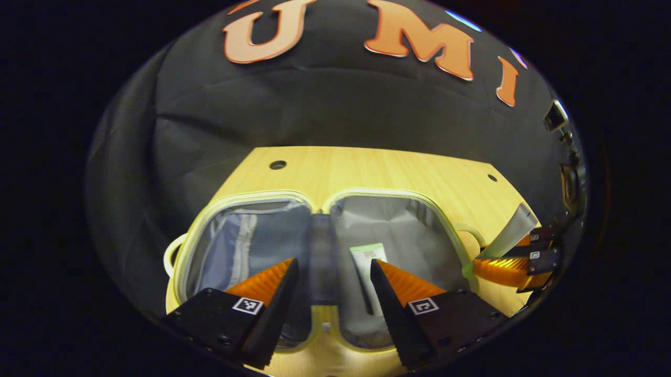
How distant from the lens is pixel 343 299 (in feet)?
0.62

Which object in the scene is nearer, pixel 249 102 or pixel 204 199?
pixel 249 102

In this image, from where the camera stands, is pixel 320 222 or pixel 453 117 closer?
pixel 320 222

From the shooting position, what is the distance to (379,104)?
437 millimetres

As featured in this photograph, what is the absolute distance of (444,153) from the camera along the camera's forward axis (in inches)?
22.62

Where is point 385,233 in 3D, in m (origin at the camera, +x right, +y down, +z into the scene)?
(0.095, 0.090, 0.297)

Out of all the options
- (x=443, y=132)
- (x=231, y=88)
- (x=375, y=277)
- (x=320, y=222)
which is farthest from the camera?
(x=443, y=132)

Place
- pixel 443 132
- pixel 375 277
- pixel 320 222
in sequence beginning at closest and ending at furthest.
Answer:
1. pixel 375 277
2. pixel 320 222
3. pixel 443 132

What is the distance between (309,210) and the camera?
282 millimetres

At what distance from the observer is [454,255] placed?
0.681 feet

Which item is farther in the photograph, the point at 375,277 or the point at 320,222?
the point at 320,222

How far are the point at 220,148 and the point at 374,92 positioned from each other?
598mm

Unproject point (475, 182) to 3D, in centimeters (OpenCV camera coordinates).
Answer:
(52.7, -3.8, 46.6)

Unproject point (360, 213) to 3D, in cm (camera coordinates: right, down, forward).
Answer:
(4.9, 5.0, 32.4)

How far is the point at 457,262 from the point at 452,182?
0.37m

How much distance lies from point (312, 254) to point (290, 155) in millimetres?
458

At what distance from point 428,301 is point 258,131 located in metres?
0.64

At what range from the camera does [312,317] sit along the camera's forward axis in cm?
14.1

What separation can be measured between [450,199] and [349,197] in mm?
319

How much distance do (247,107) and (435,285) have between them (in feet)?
2.33

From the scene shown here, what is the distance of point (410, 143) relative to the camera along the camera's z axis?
553mm

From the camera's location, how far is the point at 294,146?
61.7cm

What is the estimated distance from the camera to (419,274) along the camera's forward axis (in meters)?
0.23
